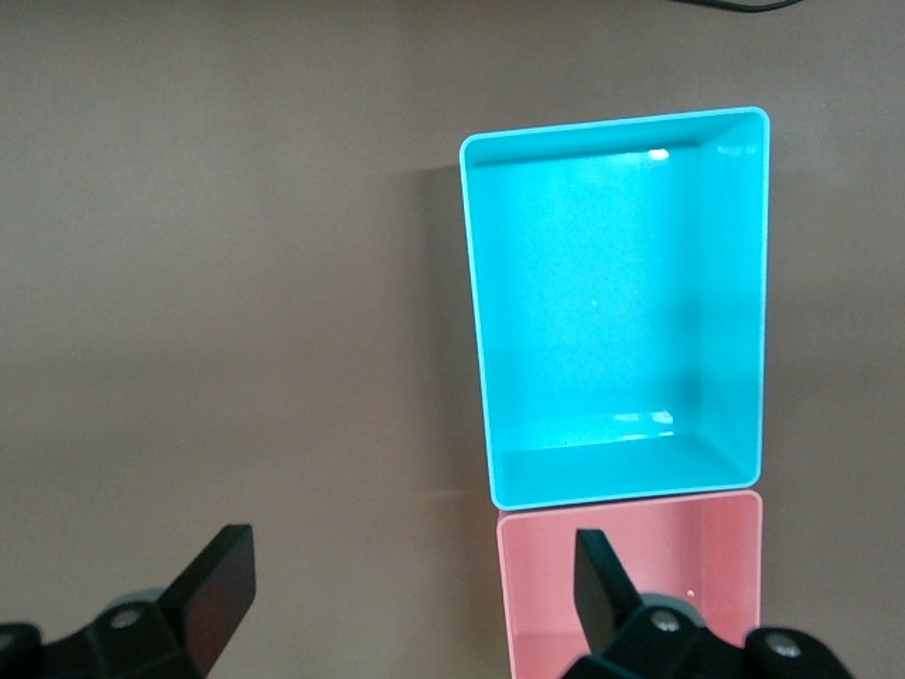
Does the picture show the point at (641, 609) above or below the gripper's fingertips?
below
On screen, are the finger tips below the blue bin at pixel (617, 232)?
yes
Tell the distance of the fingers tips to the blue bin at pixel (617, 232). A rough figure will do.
about 44 cm
